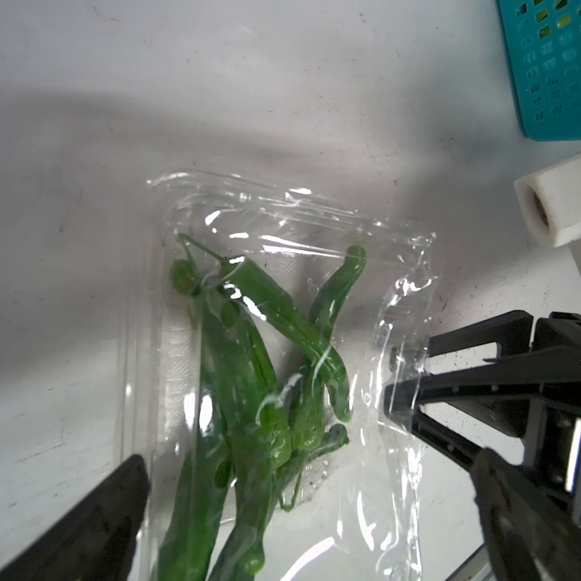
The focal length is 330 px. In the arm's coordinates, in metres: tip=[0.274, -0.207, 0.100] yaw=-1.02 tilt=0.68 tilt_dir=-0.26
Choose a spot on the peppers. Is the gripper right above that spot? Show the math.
Peppers: at (245, 362)
Going straight down, the gripper lands at: (241, 404)
Gap right in the picture: about 0.003 m
Gap up in the picture: about 0.017 m
Picture right, in the arm's axes = (cos(yaw), sin(yaw)) = (cos(-1.02), sin(-1.02)) = (0.523, -0.852)
Picture up, in the arm's axes = (-sin(yaw), cos(yaw)) = (0.852, 0.523)
Move = gap right * picture right + gap up * picture up = 0.003 * (0.523, -0.852) + 0.017 * (0.852, 0.523) = (0.016, 0.006) m
Target = tip + move = (0.274, -0.207) + (0.016, 0.006) = (0.290, -0.201) m
Distance to move = sqrt(0.016^2 + 0.006^2) = 0.017 m
Lined up (within 0.02 m)? 0.017 < 0.02, so yes
